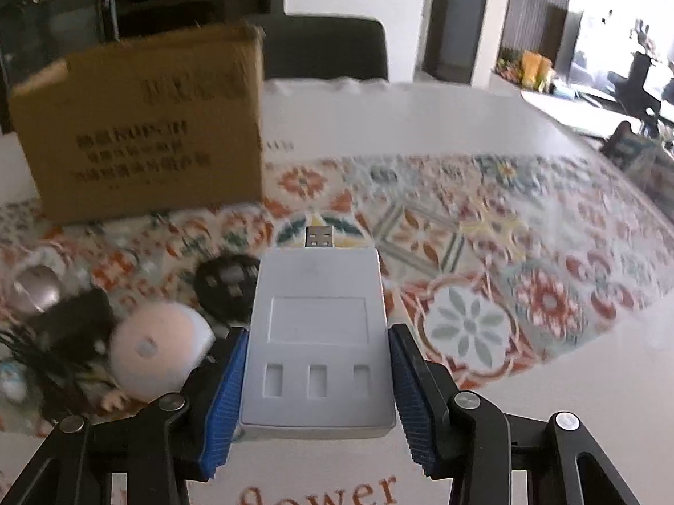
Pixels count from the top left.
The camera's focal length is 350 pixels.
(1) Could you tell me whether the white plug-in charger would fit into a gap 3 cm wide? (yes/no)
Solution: No
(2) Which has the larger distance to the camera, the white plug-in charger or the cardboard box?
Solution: cardboard box
